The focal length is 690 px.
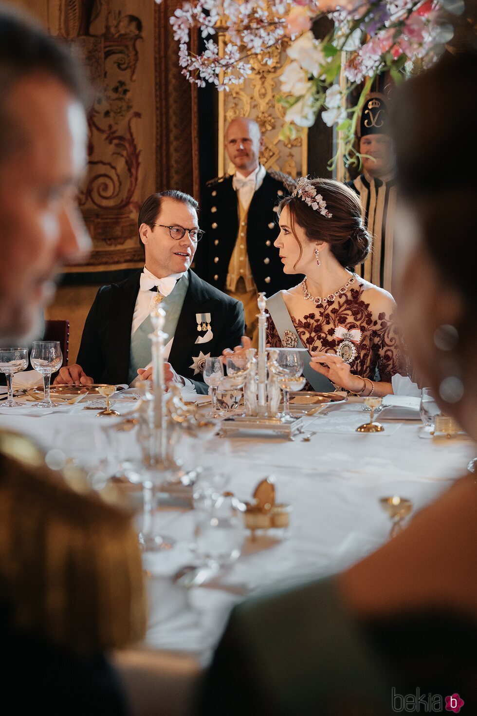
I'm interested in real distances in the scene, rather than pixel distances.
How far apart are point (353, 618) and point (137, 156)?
565 centimetres

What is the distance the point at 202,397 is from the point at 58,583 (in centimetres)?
181

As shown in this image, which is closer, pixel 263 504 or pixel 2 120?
pixel 2 120

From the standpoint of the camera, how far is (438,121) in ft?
2.04

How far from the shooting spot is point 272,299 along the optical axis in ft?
10.3

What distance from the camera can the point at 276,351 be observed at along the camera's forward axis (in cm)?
200

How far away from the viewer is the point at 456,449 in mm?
1654

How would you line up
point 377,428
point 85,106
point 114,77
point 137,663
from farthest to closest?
point 114,77
point 377,428
point 85,106
point 137,663

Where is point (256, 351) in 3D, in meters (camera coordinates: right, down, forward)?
(0.05, -0.02, 2.07)

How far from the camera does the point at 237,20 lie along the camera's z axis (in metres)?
1.26

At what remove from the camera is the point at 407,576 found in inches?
24.3

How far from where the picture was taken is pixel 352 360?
2.90m

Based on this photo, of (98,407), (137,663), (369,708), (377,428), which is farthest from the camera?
(98,407)

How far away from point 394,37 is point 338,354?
6.24 ft

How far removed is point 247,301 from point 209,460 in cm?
382

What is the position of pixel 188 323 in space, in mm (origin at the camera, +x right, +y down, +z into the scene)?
(-235, -162, 3223)

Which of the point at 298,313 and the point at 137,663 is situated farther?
the point at 298,313

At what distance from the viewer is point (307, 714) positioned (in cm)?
60

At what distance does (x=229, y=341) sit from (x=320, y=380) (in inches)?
24.7

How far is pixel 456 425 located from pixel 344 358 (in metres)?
1.13

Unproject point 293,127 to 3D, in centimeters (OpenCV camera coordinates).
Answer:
(10, -41, 123)

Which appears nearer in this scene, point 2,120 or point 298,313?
point 2,120

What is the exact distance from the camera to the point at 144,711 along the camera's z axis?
71cm
